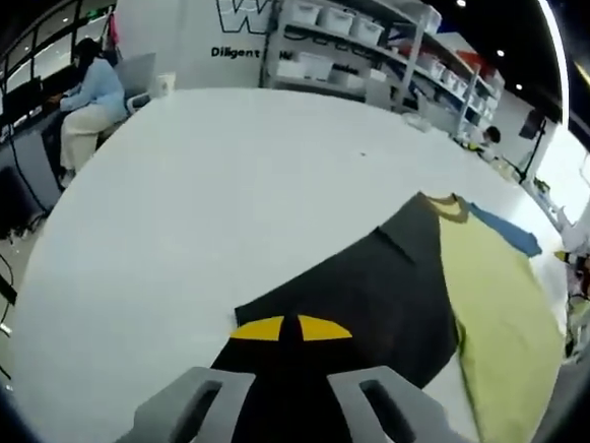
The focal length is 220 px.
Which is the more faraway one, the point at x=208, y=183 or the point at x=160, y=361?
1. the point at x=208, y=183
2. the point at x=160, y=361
1
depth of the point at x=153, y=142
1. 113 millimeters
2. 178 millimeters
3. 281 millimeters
3
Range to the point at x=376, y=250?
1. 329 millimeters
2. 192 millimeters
2
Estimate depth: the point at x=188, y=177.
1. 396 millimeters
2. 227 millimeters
2
